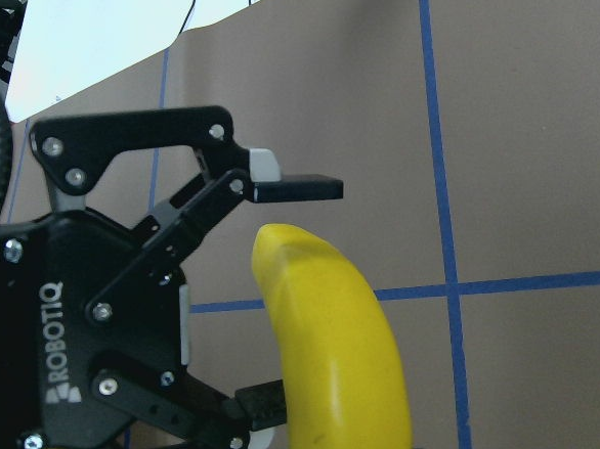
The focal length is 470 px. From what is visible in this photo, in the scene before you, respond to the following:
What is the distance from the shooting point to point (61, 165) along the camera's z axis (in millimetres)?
138

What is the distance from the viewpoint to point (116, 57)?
100.2cm

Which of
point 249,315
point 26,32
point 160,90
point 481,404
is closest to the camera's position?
point 481,404

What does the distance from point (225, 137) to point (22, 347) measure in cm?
9.0

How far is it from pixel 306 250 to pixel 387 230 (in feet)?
0.935

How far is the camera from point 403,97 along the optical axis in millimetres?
465

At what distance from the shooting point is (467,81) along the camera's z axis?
43.2 cm

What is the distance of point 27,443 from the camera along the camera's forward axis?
14.9 centimetres

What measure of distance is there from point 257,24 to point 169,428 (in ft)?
1.833

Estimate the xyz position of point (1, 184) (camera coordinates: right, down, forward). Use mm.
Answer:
(-82, -11, 130)

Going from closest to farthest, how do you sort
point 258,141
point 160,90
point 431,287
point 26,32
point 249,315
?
point 431,287, point 249,315, point 258,141, point 160,90, point 26,32

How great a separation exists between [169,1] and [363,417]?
996mm

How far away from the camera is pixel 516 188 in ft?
1.265

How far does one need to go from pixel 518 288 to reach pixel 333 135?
240 mm

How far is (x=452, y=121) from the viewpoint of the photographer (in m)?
0.431

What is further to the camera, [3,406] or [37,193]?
[37,193]

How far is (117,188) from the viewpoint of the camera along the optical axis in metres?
0.703

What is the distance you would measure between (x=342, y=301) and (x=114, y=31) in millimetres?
1082

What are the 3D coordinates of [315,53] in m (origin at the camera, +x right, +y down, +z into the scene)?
(0.018, -0.198, 0.545)

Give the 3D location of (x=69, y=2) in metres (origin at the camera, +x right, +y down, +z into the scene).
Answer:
(-0.590, -0.568, 1.199)

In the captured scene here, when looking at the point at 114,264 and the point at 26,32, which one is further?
the point at 26,32

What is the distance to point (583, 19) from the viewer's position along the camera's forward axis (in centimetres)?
38.7

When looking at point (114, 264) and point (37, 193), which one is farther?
point (37, 193)
